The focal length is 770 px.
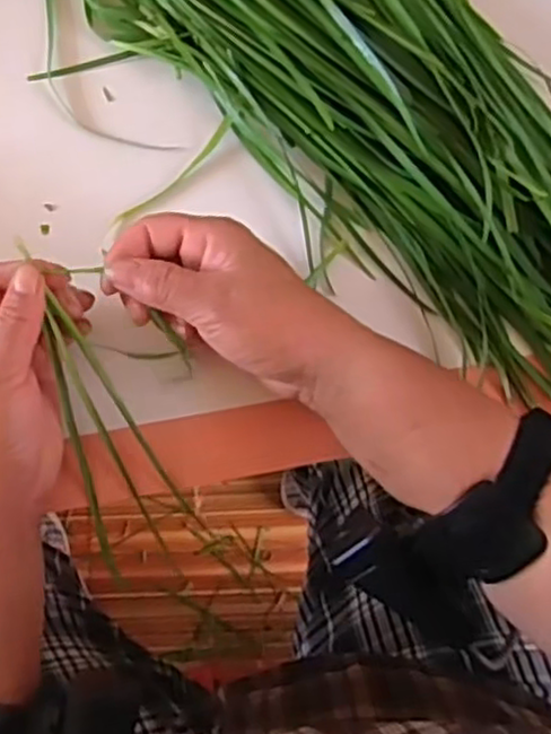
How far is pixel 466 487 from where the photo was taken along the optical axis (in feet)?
1.121

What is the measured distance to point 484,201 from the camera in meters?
0.401

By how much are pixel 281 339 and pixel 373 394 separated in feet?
0.150

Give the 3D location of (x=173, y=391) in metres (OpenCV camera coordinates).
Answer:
(-0.055, 0.010, 0.402)

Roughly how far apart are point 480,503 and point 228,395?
130 millimetres

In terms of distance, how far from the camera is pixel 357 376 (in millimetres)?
343

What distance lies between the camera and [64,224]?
41.3cm

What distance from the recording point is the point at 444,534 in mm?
355

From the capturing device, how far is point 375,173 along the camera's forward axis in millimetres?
412

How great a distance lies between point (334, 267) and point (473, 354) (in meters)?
0.083

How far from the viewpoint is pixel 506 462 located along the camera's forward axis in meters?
0.343

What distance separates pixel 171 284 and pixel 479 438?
0.483ft

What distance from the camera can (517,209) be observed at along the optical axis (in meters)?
0.409

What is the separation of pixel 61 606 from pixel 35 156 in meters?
0.345

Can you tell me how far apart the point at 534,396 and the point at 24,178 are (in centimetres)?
29.8

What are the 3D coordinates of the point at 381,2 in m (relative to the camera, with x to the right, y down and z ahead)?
(0.060, -0.210, 0.422)

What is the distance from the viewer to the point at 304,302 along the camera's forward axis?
1.129 feet

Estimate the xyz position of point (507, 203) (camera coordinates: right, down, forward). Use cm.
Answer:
(11.9, -8.8, 40.7)
